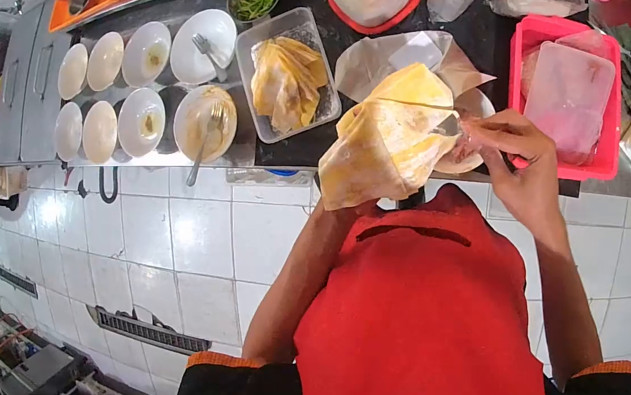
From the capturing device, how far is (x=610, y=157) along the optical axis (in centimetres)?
47.8

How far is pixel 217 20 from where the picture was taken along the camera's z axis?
67.3 cm

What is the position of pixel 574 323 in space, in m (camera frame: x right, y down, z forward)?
(0.305, 0.154, 0.314)

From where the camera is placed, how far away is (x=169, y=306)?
1908mm

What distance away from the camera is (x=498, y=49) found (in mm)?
589

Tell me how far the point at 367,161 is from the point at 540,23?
18.11 inches

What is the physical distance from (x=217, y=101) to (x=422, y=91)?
50.1 cm

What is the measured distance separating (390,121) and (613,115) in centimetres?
49.0

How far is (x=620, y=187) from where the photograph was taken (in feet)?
1.830

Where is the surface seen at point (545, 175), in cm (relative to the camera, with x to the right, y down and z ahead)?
(22.8, -2.5, 29.4)

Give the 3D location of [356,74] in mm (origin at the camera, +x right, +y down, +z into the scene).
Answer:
(70, -233, 632)

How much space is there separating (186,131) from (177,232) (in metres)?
1.266

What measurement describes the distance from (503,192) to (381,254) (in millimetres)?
166

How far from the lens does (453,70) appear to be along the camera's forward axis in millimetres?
557

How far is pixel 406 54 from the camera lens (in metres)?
0.603

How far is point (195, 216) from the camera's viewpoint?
1.828 meters

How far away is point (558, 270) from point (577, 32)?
1.581 feet

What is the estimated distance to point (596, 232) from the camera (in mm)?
1333
